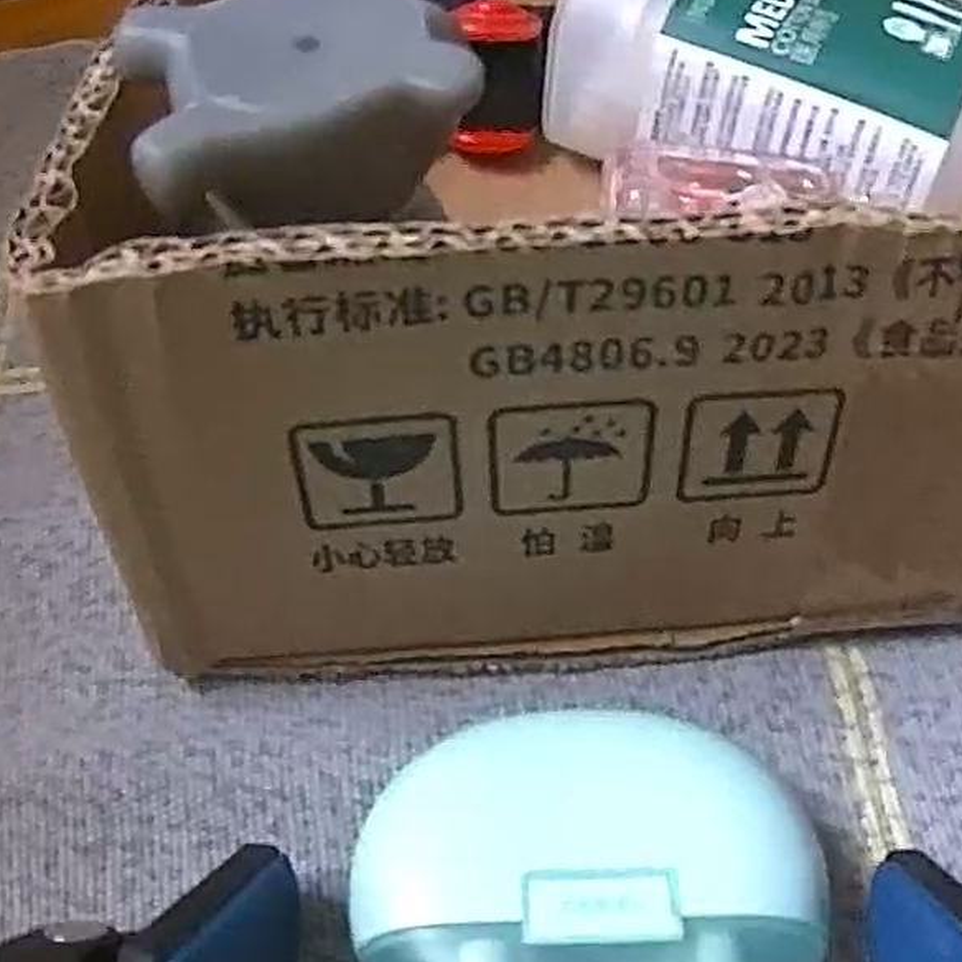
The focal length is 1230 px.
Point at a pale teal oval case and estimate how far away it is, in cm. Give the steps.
Position in the image: (585, 896)
Endpoints: (350, 901), (826, 901)
Size in the image = 826 − 350 = 476 px
Actual size ≈ 5.7 cm
Distance = focal length × actual size ÷ size in the image = 1230 × 5.7 ÷ 476 = 14.7 cm
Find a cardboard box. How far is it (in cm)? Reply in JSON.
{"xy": [521, 429], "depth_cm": 14.8}
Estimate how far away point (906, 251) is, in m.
0.135
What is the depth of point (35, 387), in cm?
22.2
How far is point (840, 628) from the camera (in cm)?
18.9
